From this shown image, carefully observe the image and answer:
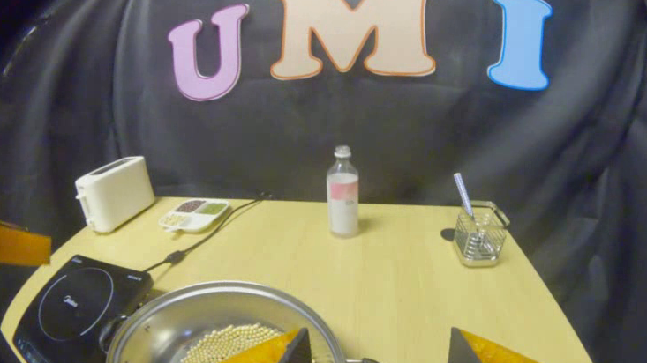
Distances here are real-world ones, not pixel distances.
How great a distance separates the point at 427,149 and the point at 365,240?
0.298 m

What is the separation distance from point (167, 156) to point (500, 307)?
0.957 metres

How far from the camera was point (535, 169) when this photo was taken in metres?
0.585

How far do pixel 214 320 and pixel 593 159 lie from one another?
952 millimetres

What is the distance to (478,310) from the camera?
0.324 m

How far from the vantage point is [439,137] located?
62.8cm

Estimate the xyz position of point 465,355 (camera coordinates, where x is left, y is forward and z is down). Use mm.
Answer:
(-60, 92, 89)

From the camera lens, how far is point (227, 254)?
1.700 ft

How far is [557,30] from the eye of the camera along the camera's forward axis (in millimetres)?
430

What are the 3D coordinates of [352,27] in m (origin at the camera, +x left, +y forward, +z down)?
(-0.043, 0.565, -0.407)

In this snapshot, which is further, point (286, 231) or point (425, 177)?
point (425, 177)

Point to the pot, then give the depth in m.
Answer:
(189, 317), 0.301 m

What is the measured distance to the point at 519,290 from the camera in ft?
1.142

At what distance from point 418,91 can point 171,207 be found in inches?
29.27

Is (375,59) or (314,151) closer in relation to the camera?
(375,59)

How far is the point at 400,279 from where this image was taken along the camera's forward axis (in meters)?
0.419

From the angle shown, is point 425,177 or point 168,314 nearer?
point 168,314

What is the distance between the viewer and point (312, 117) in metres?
0.677

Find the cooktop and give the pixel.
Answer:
(73,307)
